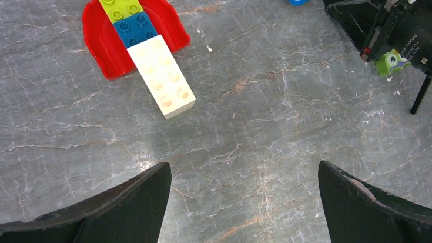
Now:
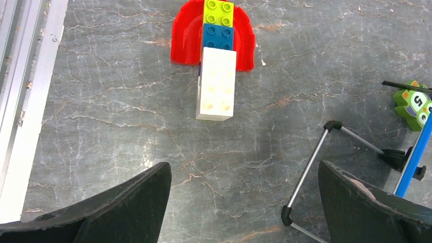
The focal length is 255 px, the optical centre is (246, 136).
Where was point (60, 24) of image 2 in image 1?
out of view
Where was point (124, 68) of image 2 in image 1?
[56, 85]
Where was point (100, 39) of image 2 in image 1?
[20, 58]
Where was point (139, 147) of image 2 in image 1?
[92, 166]
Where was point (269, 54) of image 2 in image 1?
[214, 38]
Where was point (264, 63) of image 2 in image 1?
[210, 49]
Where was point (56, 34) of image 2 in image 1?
out of view
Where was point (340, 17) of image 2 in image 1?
out of view
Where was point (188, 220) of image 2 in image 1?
[162, 230]
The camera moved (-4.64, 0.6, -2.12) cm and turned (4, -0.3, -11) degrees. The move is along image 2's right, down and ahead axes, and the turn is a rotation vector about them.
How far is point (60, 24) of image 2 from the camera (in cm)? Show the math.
Match in image 1: out of view, so can't triangulate
Estimated depth ≈ 27.4 cm
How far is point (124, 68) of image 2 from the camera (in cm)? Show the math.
Match in image 1: (56, 85)
Lens distortion: small
With the camera's turn undone = (56, 85) rotated by (-4, 0.3, 11) degrees = (72, 69)
Disparity in x = 72 - 124 = -52 px
Pixels from centre = 72 - 246 = -174 px
Depth = (focal length · move right - pixels from centre · move ahead) / disparity = (255 · (-4.64) - (-174) · (-2.12)) / (-52) = (-1183.2 - 368.88) / (-52) = -1552.08 / (-52) = 29.8 cm
